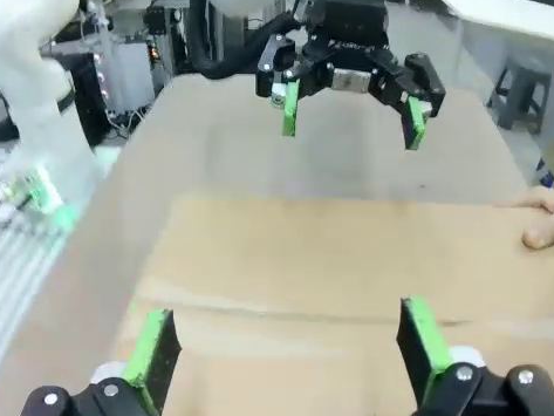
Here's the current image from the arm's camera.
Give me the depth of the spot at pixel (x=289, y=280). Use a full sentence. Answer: In this image, the depth of the spot at pixel (x=289, y=280) is roughly 0.293 metres.
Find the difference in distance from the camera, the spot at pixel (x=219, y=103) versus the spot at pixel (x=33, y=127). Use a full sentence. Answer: From the viewpoint, the spot at pixel (x=219, y=103) is farther than the spot at pixel (x=33, y=127) by approximately 0.104 metres.
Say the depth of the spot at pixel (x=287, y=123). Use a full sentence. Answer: In this image, the depth of the spot at pixel (x=287, y=123) is roughly 0.320 metres.
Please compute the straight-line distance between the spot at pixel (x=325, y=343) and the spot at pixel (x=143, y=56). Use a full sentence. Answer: The actual distance between the spot at pixel (x=325, y=343) and the spot at pixel (x=143, y=56) is close to 2.107 metres.
